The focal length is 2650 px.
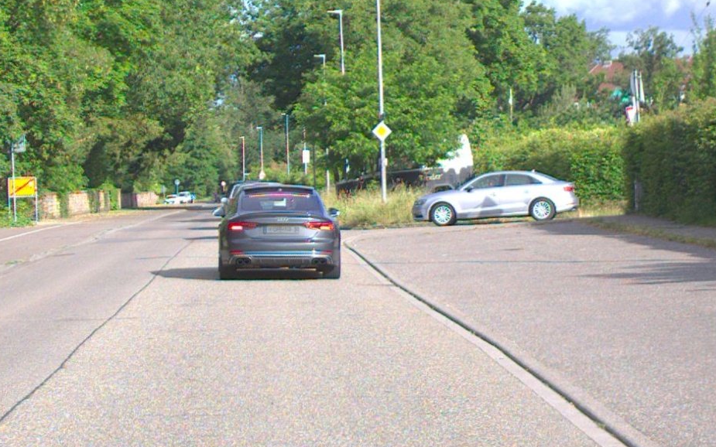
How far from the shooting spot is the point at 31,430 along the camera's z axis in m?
15.7

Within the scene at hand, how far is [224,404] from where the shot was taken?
17.5m

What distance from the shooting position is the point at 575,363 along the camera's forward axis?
20615 millimetres

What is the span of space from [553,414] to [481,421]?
851 mm

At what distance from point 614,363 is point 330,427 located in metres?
5.04

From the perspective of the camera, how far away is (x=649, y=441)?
49.4 ft

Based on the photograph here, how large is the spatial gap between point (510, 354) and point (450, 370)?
2.14 meters

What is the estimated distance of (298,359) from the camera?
2181 centimetres

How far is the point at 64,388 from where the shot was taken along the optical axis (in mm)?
19069

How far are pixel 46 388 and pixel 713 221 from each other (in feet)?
114

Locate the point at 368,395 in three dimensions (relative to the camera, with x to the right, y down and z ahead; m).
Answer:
(0.07, 1.16, 18.01)

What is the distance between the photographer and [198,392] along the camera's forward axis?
1854 centimetres

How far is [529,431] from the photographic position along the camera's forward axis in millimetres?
15780

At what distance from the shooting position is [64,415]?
16770 mm

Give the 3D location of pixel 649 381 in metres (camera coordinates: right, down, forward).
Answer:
(2.05, 1.11, 18.80)

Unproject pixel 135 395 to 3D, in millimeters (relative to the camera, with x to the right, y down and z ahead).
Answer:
(-1521, 1172, 18154)
